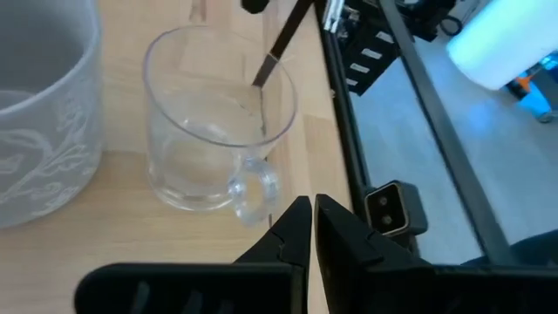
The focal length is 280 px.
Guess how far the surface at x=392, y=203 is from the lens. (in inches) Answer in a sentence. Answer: From where the picture was taken, the surface at x=392, y=203 is about 9.9 in away.
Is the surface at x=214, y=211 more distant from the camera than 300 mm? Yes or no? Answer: no
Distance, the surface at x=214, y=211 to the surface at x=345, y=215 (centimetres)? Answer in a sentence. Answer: distance from the surface at x=214, y=211 to the surface at x=345, y=215 is roughly 12.0 cm
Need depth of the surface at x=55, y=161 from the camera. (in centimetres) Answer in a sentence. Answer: The surface at x=55, y=161 lies at roughly 11.3 cm from the camera.
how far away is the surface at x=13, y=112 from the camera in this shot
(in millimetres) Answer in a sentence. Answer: Relative to the camera, the surface at x=13, y=112 sits at a depth of 80 mm.
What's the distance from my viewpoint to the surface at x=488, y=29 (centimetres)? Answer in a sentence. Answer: The surface at x=488, y=29 lies at roughly 223.4 cm from the camera.
